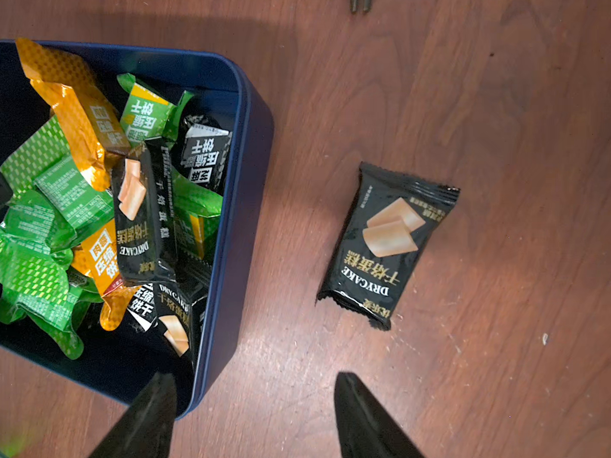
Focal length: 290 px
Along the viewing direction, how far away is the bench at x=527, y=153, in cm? about 17.8 cm
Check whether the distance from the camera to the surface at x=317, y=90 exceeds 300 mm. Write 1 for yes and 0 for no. 0
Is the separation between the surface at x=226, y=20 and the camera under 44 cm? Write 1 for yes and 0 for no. 1
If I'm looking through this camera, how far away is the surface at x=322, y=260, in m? about 0.192 m
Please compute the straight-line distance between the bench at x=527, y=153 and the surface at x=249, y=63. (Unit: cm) about 17.0 cm
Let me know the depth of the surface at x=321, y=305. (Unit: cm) about 19.4 cm
